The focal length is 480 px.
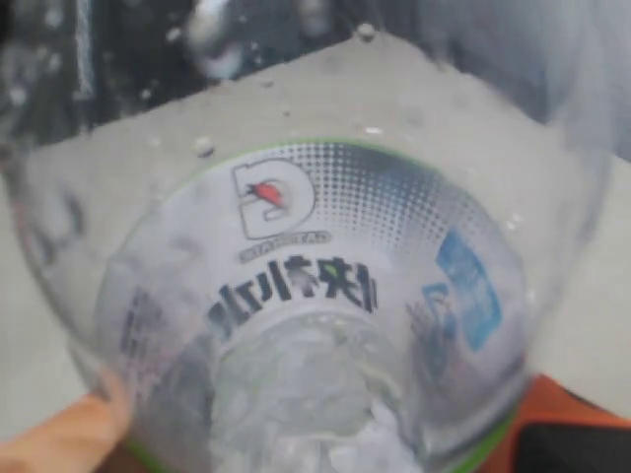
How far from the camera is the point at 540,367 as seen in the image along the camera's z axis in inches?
14.51

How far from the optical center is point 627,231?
450mm

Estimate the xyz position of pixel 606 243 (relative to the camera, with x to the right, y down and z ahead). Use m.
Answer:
(0.264, 0.025, 0.443)

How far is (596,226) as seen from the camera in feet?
1.504

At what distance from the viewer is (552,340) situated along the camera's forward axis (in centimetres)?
38.2

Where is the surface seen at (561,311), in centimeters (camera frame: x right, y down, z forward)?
(20.1, 7.8, 39.9)

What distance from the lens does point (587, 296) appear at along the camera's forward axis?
407mm

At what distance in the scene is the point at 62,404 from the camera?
0.394m

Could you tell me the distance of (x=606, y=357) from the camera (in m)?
0.368

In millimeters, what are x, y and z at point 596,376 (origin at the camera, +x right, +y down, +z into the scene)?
(206, 118, 358)

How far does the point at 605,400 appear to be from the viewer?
346 millimetres

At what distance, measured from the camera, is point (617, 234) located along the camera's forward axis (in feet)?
1.475
